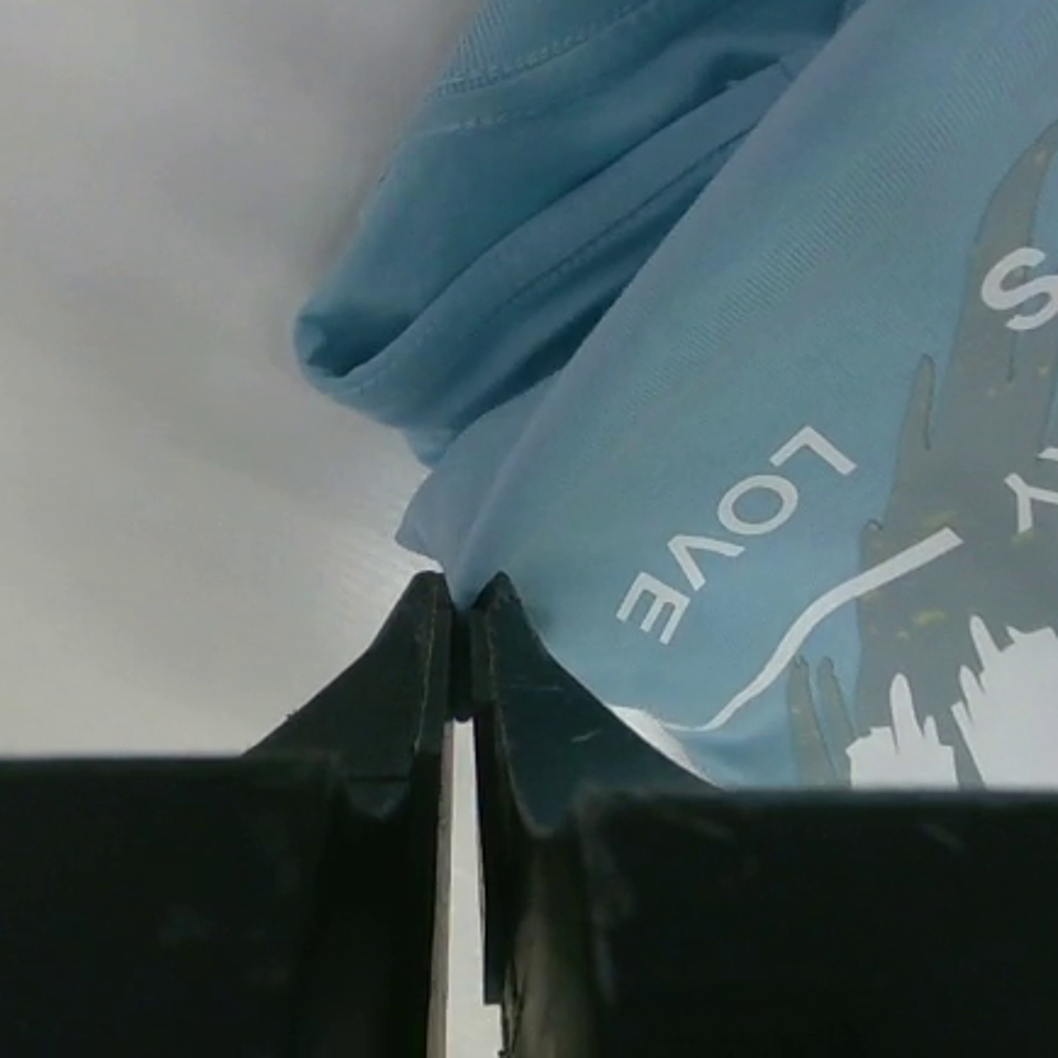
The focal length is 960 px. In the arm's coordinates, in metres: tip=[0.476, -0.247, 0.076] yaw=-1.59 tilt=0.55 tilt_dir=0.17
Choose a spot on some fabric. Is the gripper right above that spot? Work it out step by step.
Fabric: at (947, 449)
Going straight down, the gripper lands at: (495, 488)
Gap right in the picture ≈ 0.080 m
Gap up in the picture ≈ 0.017 m
Picture right, in the arm's axes = (cos(yaw), sin(yaw)) = (cos(-1.59), sin(-1.59)) = (-0.019, -1.000)
Picture up, in the arm's axes = (-sin(yaw), cos(yaw)) = (1.000, -0.019)
Move = gap right × picture right + gap up × picture up = 0.080 × (-0.019, -1.000) + 0.017 × (1.000, -0.019) = (0.015, -0.080) m
Target = tip + move = (0.476, -0.247) + (0.015, -0.080) = (0.491, -0.327) m
Length of the move = √(0.015² + (-0.080)²) = 0.081 m
Lined up (within 0.02 m)? 0.081 ≥ 0.02, so no
